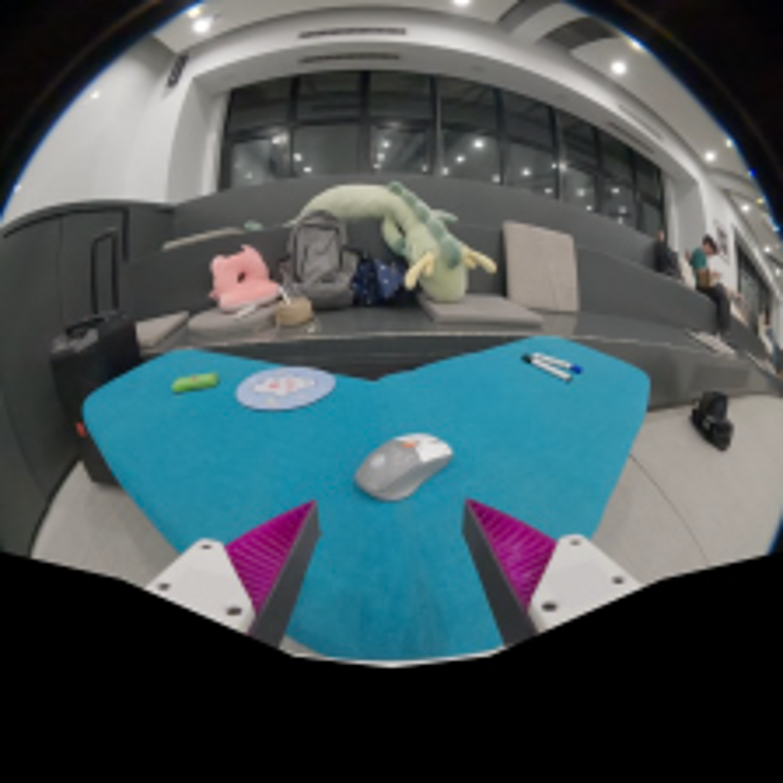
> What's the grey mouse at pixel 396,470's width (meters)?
0.060 m
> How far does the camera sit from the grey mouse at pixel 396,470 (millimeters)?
327 mm
